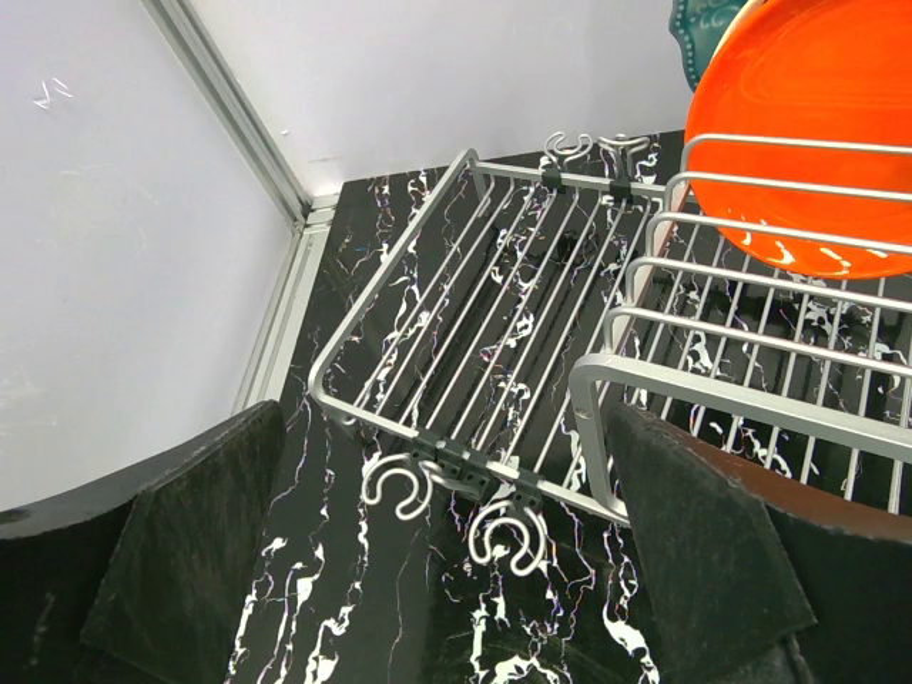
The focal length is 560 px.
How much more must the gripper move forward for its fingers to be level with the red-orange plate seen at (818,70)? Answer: Around 18.7 centimeters forward.
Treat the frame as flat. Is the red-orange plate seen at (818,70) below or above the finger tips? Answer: In the frame, the red-orange plate seen at (818,70) is above the finger tips.
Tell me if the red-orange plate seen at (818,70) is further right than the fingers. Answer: Yes.
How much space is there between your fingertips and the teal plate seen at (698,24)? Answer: I estimate 27.7 centimeters.
